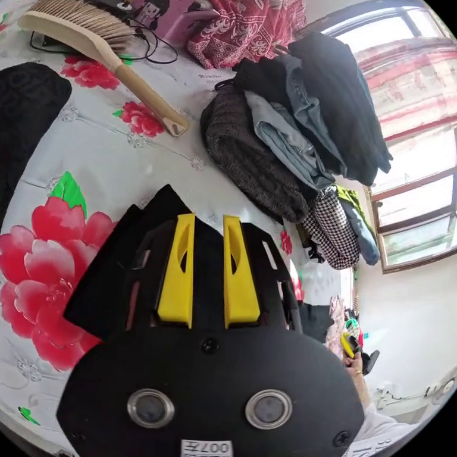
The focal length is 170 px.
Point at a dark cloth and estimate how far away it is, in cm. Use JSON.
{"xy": [226, 127], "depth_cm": 26.2}
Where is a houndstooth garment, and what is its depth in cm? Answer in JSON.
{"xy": [325, 222], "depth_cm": 44.2}
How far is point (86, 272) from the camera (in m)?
0.149
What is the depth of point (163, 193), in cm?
23.9
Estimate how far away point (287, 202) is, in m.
0.419
